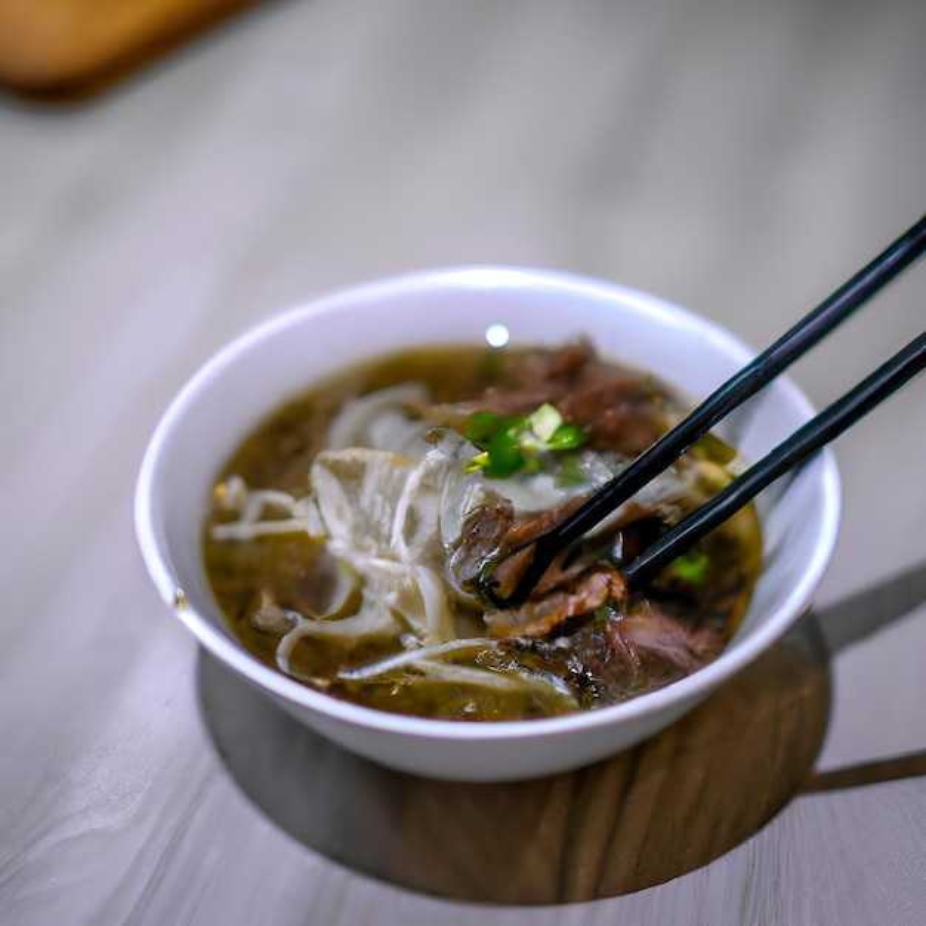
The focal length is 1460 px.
**Question:** Depth to the bowl rim, please. Round it. Reply in plain English.
**Answer:** I'd estimate 28 cm.

**Question:** length the noodle soup please
Round it. Reply in plain English.
**Answer:** It's 13 cm long.

**Question:** Quick question, how long is the bowl rim? Round it. Reply in plain English.
**Answer:** I'd put the bowl rim at 15 cm.

